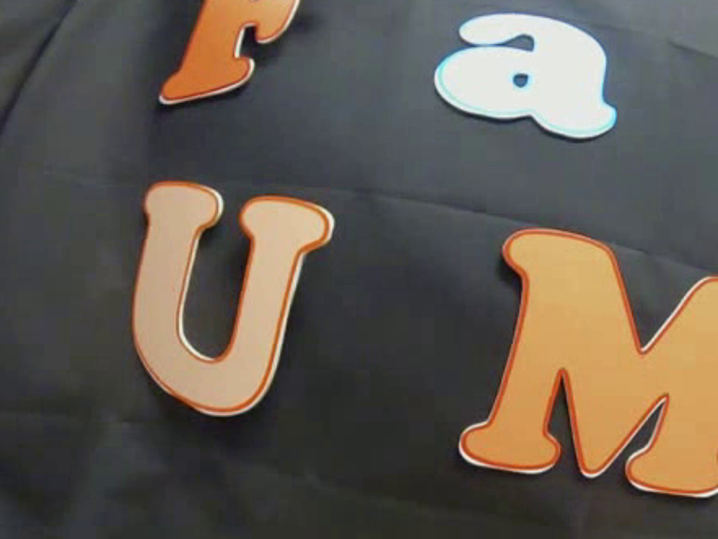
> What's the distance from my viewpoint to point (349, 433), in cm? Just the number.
60
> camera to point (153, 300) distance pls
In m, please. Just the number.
0.67
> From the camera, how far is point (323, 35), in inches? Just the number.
29
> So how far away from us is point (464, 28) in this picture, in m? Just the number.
0.70
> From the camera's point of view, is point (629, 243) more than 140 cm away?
No
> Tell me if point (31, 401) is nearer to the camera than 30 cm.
No
